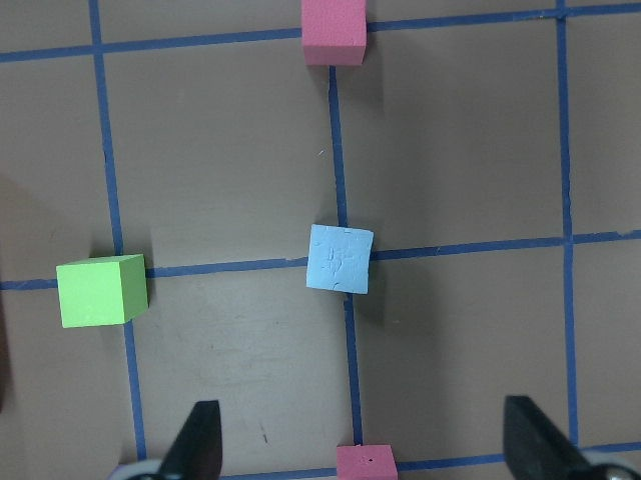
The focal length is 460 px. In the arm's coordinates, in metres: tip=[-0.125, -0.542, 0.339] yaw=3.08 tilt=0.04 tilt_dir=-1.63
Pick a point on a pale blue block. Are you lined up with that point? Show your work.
Pale blue block: at (339, 250)
Where the gripper would land: (336, 279)
Error right in the picture ~ 0.002 m
Error up in the picture ~ 0.028 m
Picture right, in the arm's axes = (cos(yaw), sin(yaw)) = (cos(3.08), sin(3.08)) = (-0.998, 0.062)
Picture up, in the arm's axes = (-sin(yaw), cos(yaw)) = (-0.062, -0.998)
Move = error right * picture right + error up * picture up = 0.002 * (-0.998, 0.062) + 0.028 * (-0.062, -0.998) = (-0.004, -0.028) m
Goal = tip + move = (-0.125, -0.542) + (-0.004, -0.028) = (-0.129, -0.570) m
Distance to move = sqrt((-0.004)**2 + (-0.028)**2) = 0.028 m
Lined up (within 0.02 m)? 0.028 >= 0.02, so no
